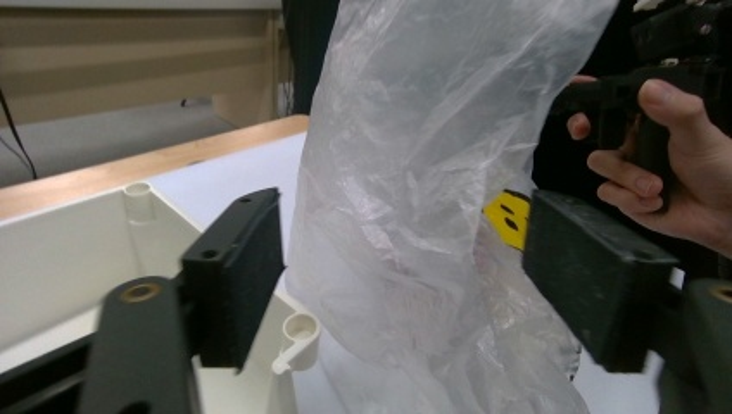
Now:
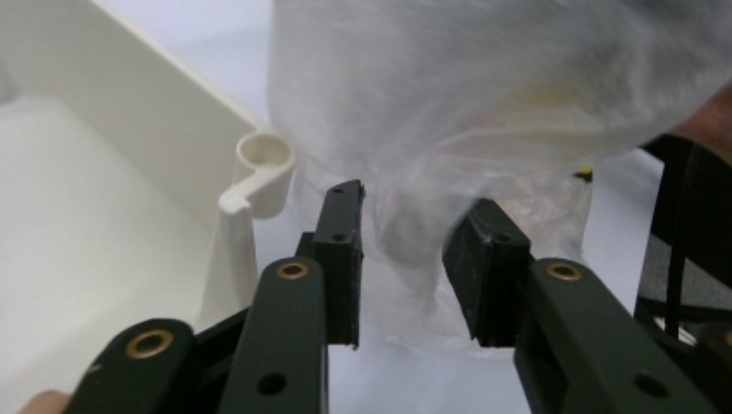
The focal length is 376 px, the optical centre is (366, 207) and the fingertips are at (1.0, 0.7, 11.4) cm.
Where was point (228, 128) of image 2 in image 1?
[279, 309]
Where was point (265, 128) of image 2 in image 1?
[301, 309]
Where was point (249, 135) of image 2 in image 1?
[291, 316]
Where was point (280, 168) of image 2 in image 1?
[311, 337]
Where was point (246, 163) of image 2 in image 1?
[289, 337]
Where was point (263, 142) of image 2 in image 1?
[300, 320]
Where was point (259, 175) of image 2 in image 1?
[297, 344]
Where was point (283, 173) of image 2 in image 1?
[313, 340]
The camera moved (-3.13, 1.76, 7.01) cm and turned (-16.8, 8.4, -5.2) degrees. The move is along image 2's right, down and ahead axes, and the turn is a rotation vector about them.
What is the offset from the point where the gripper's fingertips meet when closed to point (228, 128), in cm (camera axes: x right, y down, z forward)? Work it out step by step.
Same point in image 1: (279, 309)
Lens distortion: small
With the camera's turn undone = (279, 309) rotated by (16.8, -8.4, 5.2) degrees = (218, 187)
Disparity in y = 187 - 128 = 59 px
Pixels from centre = 187 - 207 = -20 px
Depth = (focal length * move down - pixels from centre * move ahead) / disparity = (376 * 1.76 - (-20) * 7.01) / 59 = (661.76 - (-140.2)) / 59 = 801.96 / 59 = 13.6 cm
Right of the camera = (x - centre x) * depth / focal length = (228 - 366) * 13.6 / 376 = -5.0 cm
Down from the camera = (y - centre y) * depth / focal length = (128 - 207) * 13.6 / 376 = -2.9 cm
From the fingertips = (right, down, depth) - fingertips = (-5.0, -2.9, 13.6) - (1.0, 0.7, 11.4) = (-6.0, -3.6, 2.2) cm
Between the fingers? no
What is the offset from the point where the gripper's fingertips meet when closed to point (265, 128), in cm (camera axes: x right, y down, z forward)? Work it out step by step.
Same point in image 1: (301, 309)
Lens distortion: small
With the camera's turn undone = (301, 309) rotated by (16.8, -8.4, 5.2) degrees = (241, 189)
Disparity in y = 189 - 128 = 61 px
Pixels from centre = 189 - 207 = -18 px
Depth = (focal length * move down - pixels from centre * move ahead) / disparity = (376 * 1.76 - (-18) * 7.01) / 61 = (661.76 - (-126.18)) / 61 = 787.94 / 61 = 12.9 cm
Right of the camera = (x - centre x) * depth / focal length = (265 - 366) * 12.9 / 376 = -3.5 cm
Down from the camera = (y - centre y) * depth / focal length = (128 - 207) * 12.9 / 376 = -2.7 cm
From the fingertips = (right, down, depth) - fingertips = (-3.5, -2.7, 12.9) - (1.0, 0.7, 11.4) = (-4.5, -3.4, 1.5) cm
Between the fingers? no
